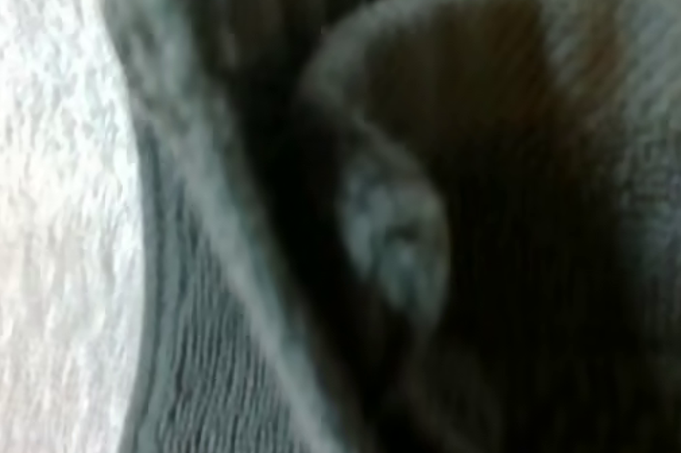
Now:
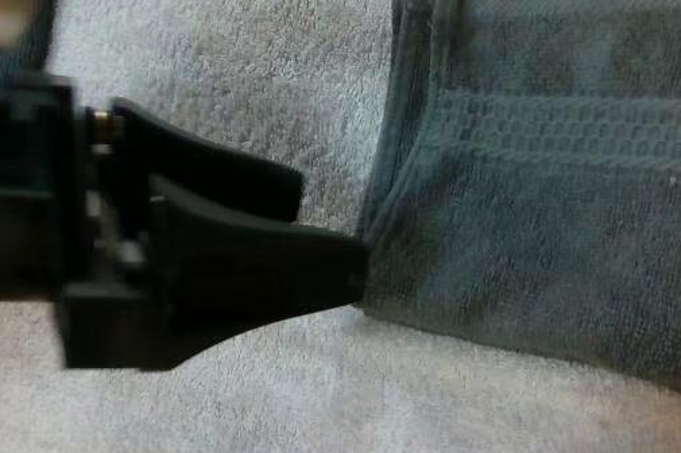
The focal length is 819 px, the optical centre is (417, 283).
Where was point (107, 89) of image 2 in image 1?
out of view
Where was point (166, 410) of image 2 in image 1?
out of view
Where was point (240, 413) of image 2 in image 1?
out of view
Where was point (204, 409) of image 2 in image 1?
out of view
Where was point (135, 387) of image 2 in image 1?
out of view
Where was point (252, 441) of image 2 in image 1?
out of view
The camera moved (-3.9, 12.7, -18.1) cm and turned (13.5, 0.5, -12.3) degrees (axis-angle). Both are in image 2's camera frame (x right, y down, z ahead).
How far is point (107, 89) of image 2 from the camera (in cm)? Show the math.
Same point in image 1: out of view, so can't triangulate
Estimated depth: about 43.2 cm
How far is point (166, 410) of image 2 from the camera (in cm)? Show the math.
Same point in image 1: out of view, so can't triangulate
Estimated depth: about 40.4 cm
